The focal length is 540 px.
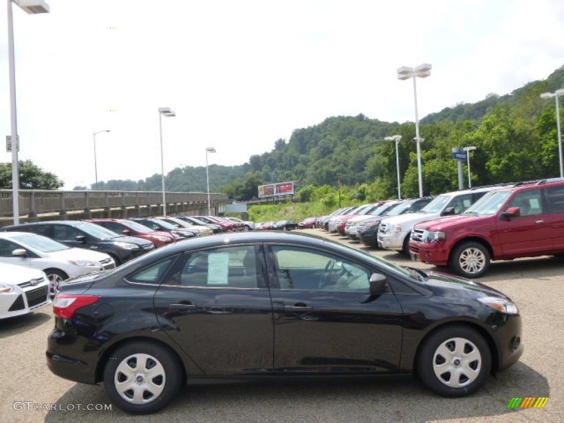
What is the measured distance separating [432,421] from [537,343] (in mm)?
2438

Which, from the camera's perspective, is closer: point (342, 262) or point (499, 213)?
point (342, 262)

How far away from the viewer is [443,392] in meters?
4.49

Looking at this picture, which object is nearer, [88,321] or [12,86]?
[88,321]

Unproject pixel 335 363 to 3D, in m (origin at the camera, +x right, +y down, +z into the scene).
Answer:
(0.44, 1.25, 4.45)

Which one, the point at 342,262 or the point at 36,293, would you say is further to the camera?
the point at 36,293

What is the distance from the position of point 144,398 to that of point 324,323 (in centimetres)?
160

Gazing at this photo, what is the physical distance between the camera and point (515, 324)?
15.4 feet

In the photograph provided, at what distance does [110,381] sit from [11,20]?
1483 centimetres

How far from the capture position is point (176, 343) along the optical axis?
443 centimetres

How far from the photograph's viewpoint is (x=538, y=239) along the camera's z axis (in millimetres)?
10312

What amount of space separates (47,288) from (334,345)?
6058 mm

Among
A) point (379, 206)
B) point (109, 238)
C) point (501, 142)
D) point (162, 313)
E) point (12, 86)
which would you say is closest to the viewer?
point (162, 313)

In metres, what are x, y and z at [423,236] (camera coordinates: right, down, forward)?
(2.87, 0.51, 11.00)

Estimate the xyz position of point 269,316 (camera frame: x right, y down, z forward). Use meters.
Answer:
(-0.10, 0.86, 4.43)

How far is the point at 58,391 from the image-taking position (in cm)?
515

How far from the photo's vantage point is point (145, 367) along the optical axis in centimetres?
443

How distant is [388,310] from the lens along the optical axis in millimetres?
4488

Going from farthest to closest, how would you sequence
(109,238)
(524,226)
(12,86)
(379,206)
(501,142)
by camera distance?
(501,142)
(379,206)
(12,86)
(109,238)
(524,226)

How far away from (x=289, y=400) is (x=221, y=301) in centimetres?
105

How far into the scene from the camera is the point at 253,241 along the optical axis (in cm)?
474

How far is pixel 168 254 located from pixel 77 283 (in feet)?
2.89

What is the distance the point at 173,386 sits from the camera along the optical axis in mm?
4445
